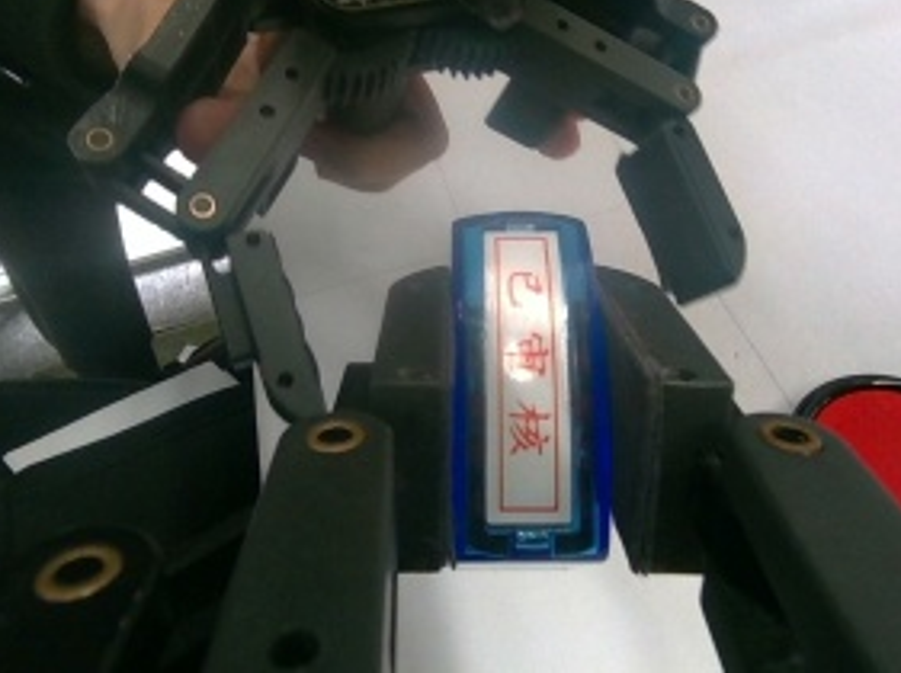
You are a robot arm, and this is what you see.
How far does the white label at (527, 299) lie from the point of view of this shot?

9.4 cm

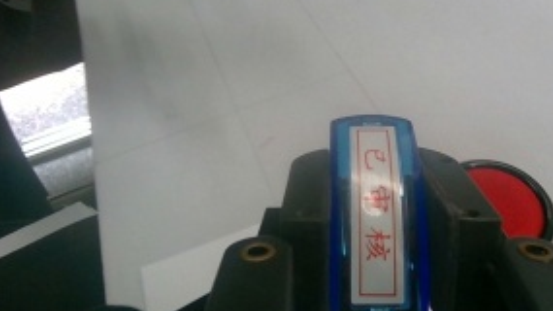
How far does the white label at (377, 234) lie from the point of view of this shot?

8.6 cm

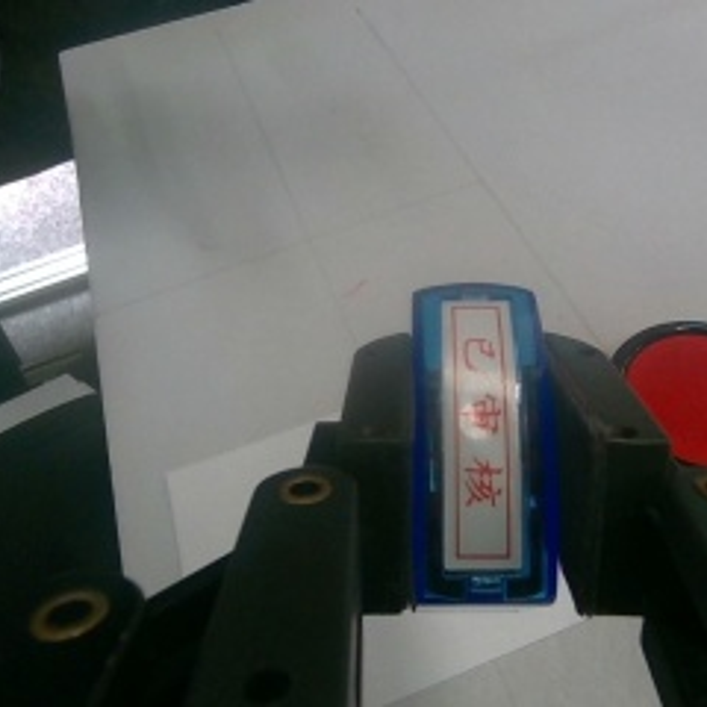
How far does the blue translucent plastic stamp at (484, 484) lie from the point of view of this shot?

8.8 cm

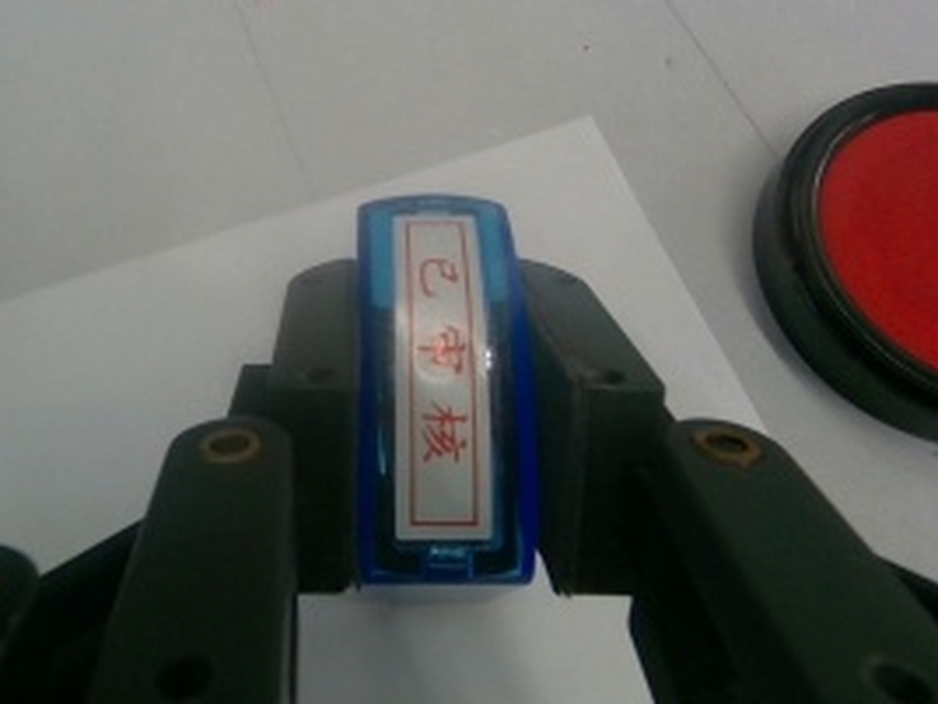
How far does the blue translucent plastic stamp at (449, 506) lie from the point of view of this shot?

8.5 cm

